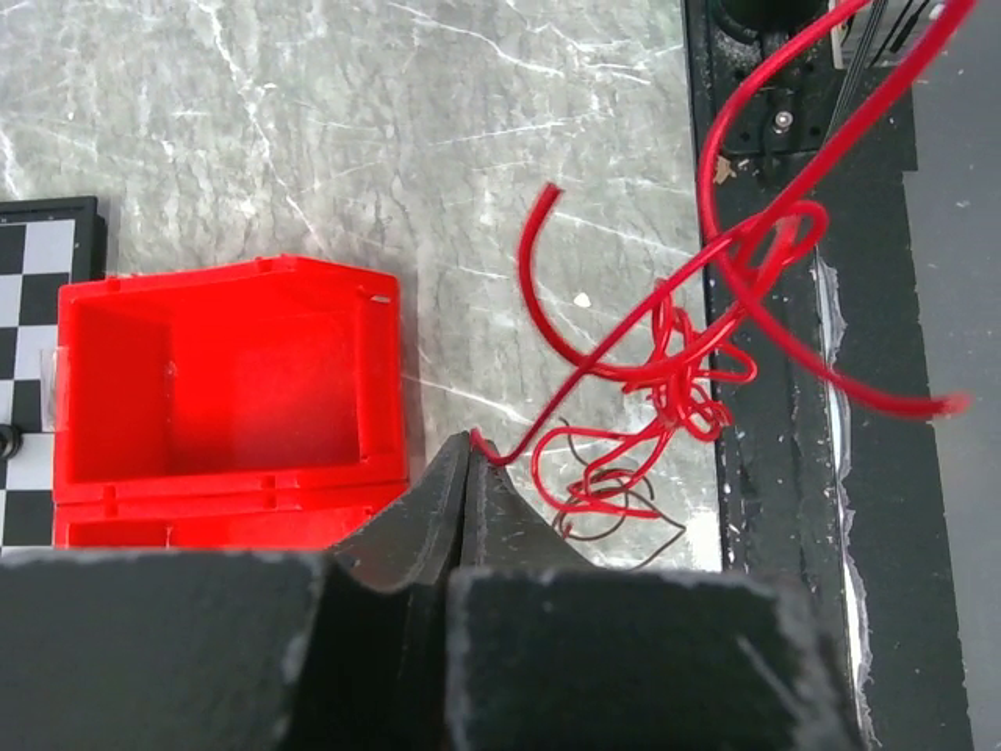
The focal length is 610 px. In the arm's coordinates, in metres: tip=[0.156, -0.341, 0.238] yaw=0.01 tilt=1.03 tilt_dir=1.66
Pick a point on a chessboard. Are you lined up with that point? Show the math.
Chessboard: at (53, 241)
Where the gripper would land if it went straight down: (542, 463)
Error right in the picture ≈ -0.325 m
Error up in the picture ≈ 0.143 m
Picture right, in the arm's axes = (cos(yaw), sin(yaw)) = (cos(0.01), sin(0.01)) = (1.000, 0.010)
Picture up, in the arm's axes = (-sin(yaw), cos(yaw)) = (-0.010, 1.000)
Move = error right × picture right + error up × picture up = -0.325 × (1.000, 0.010) + 0.143 × (-0.010, 1.000) = (-0.326, 0.140) m
Target = tip + move = (0.156, -0.341) + (-0.326, 0.140) = (-0.170, -0.201) m
Length of the move = √((-0.326)² + 0.140²) = 0.355 m
Lined up (within 0.02 m)? 0.355 ≥ 0.02, so no
